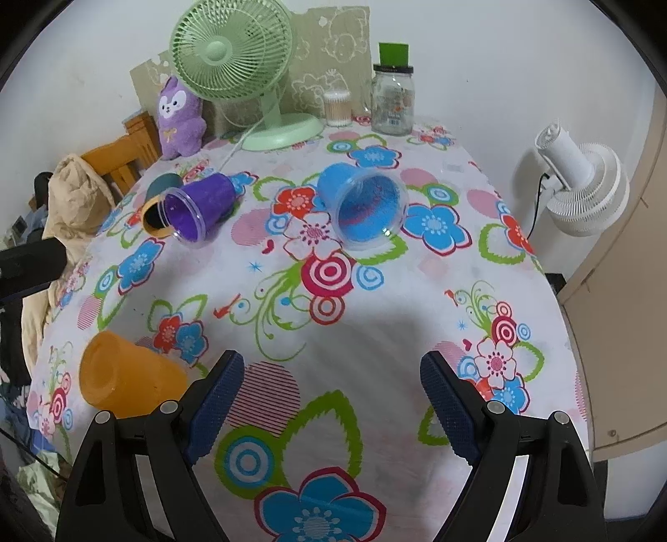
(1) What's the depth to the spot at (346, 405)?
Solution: 0.16 m
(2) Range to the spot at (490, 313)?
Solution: 0.19 m
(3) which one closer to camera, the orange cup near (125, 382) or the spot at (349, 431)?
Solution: the orange cup near (125, 382)
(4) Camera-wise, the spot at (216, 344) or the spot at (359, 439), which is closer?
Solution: the spot at (359, 439)
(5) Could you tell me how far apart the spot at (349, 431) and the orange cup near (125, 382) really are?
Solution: 0.15 m
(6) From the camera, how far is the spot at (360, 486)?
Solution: 0.13 m
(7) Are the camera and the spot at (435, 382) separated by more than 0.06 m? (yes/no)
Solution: yes
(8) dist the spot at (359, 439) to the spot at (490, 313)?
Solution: 0.15 m
